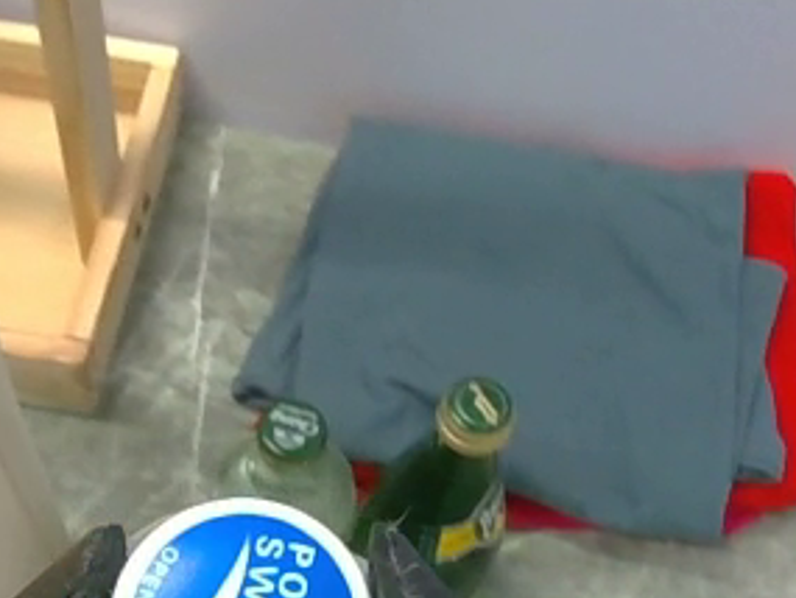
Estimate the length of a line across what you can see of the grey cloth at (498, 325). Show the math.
True size ≈ 26.6 cm
Edges: (281, 295), (763, 363)
Apparent size = sqrt((763 - 281)^2 + (363 - 295)^2) = 487 px
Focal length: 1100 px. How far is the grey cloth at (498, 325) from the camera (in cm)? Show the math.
Distance = focal length * true size / apparent size = 1100 * 26.6 / 487 = 60.1 cm
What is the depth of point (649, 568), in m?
0.58
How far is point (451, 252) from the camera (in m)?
0.61
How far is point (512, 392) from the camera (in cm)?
56.6
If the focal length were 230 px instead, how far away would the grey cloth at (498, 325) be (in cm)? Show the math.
Distance = focal length * true size / apparent size = 230 * 26.6 / 487 = 12.6 cm
